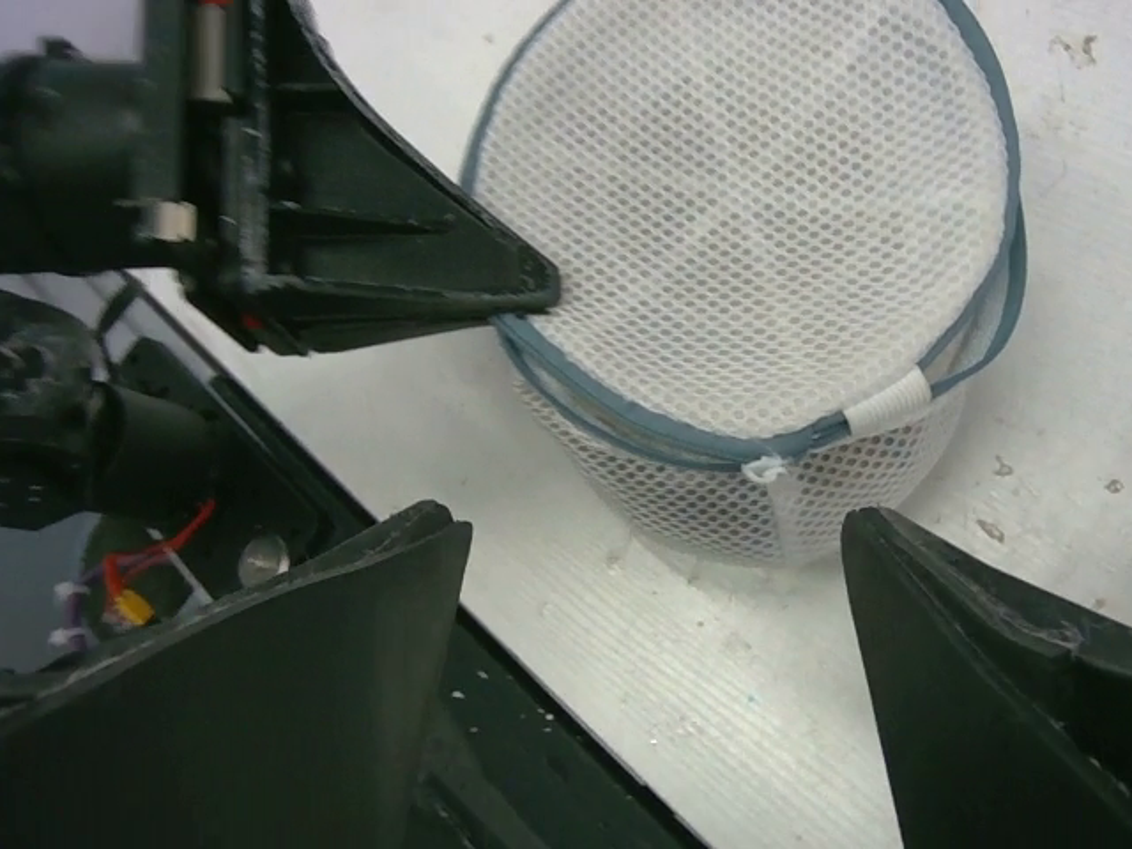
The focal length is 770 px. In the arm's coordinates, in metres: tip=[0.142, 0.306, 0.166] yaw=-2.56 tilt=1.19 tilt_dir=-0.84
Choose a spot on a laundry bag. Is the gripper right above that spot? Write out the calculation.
Laundry bag: at (747, 154)
Going straight down, the gripper lands at: (802, 585)
Error right in the picture ~ 0.011 m (measured in the arm's xy plane; from this camera angle, the point appears left of the landing spot)
Error up in the picture ~ 0.116 m
Picture right, in the arm's axes = (cos(yaw), sin(yaw)) = (cos(-2.56), sin(-2.56)) = (-0.836, -0.549)
Picture up, in the arm's axes = (-sin(yaw), cos(yaw)) = (0.549, -0.836)
Move = error right * picture right + error up * picture up = 0.011 * (-0.836, -0.549) + 0.116 * (0.549, -0.836) = (0.054, -0.103) m
New position = tip + move = (0.142, 0.306) + (0.054, -0.103) = (0.196, 0.203) m
Length of the move = sqrt(0.054**2 + (-0.103)**2) = 0.116 m
Lined up (within 0.02 m)? 0.116 >= 0.02, so no
